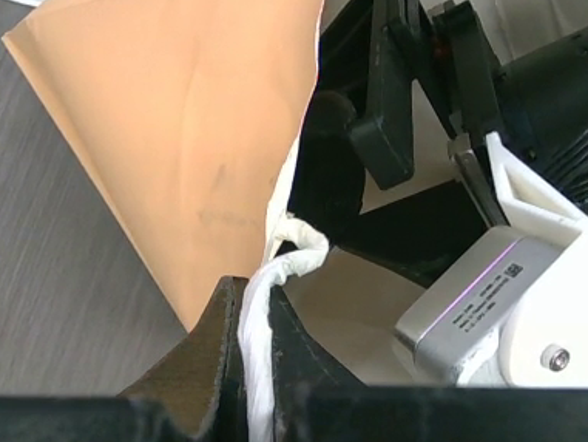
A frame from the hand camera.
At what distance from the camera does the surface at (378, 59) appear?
18.1 centimetres.
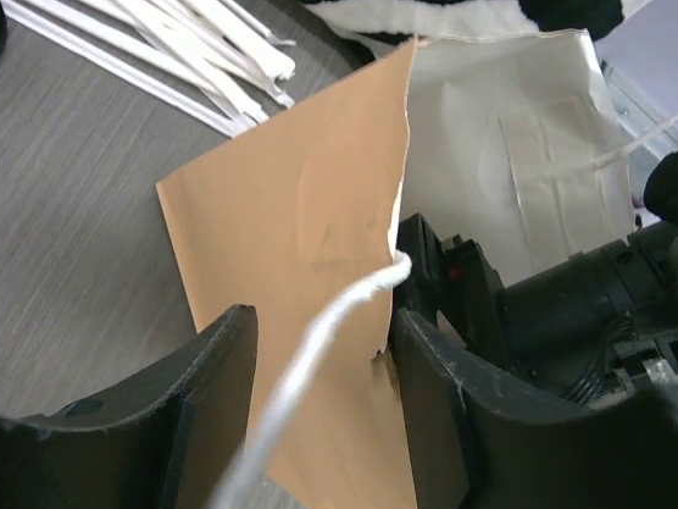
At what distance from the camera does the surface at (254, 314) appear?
13.8 centimetres.
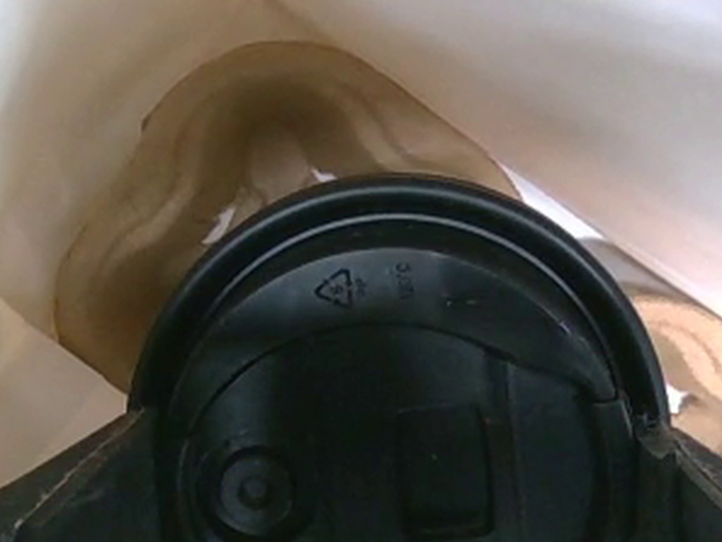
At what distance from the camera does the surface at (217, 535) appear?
14.1 centimetres.
